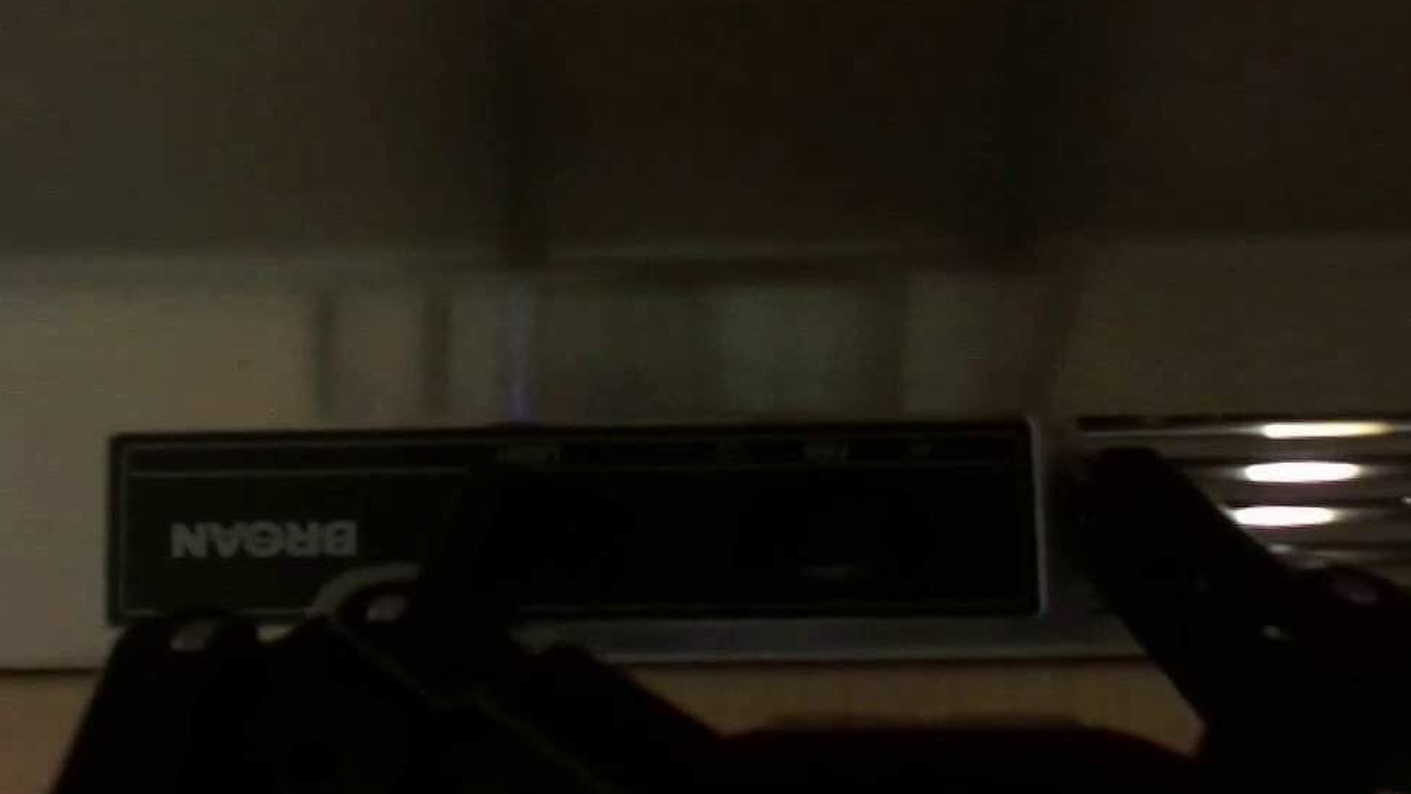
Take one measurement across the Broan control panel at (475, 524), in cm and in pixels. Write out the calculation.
Real size ~ 14.4 cm
Edge pixels: (109, 528), (1043, 518)
Size in pixels = sqrt((1043 - 109)**2 + (528 - 518)**2) = 934 px
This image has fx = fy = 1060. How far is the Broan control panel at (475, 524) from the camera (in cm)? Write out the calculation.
Depth = focal length * real size / size in pixels = 1060 * 14.4 / 934 = 16.3 cm
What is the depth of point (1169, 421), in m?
0.162
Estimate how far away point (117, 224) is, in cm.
16.4
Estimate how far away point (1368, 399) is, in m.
0.161
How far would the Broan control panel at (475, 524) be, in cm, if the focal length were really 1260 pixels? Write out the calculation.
Depth = focal length * real size / size in pixels = 1260 * 14.4 / 934 = 19.4 cm
